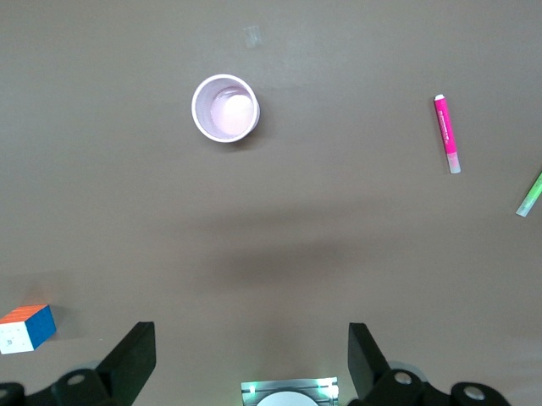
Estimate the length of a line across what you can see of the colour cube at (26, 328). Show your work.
True size ≈ 8.7 cm
Endpoints: (24, 306), (29, 351)
Apparent size = √((29 − 24)² + (351 − 306)²) = 45 px
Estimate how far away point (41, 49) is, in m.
0.520
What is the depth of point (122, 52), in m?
0.519
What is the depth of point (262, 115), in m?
0.538
